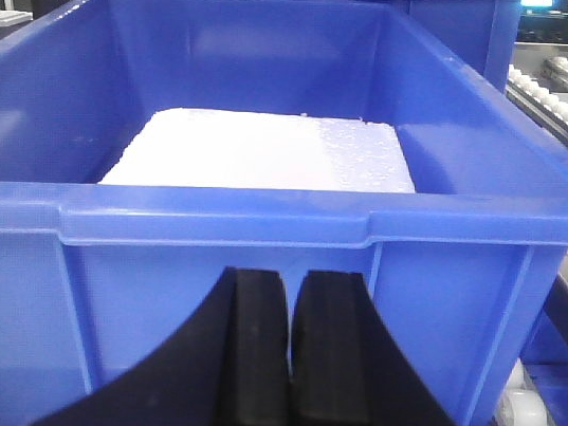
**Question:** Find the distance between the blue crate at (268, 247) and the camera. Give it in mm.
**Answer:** 227 mm

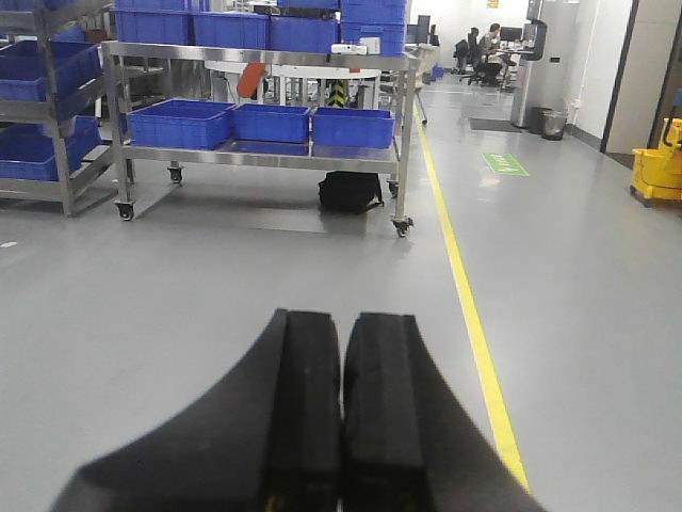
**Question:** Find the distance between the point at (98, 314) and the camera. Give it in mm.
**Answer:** 1915 mm

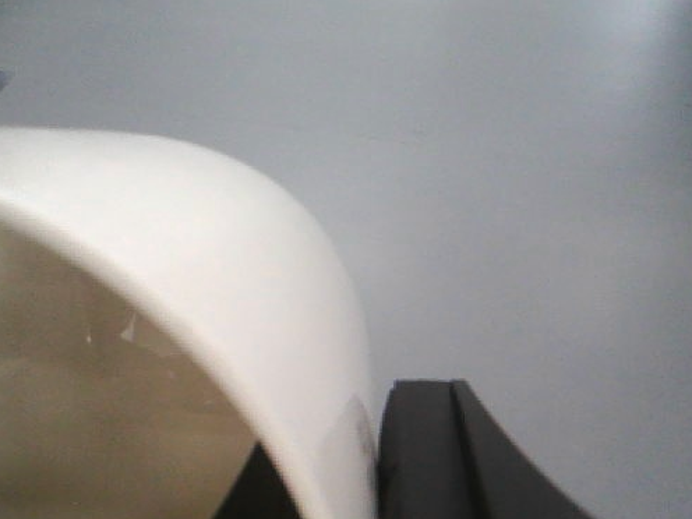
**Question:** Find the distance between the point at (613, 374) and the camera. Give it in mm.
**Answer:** 1165 mm

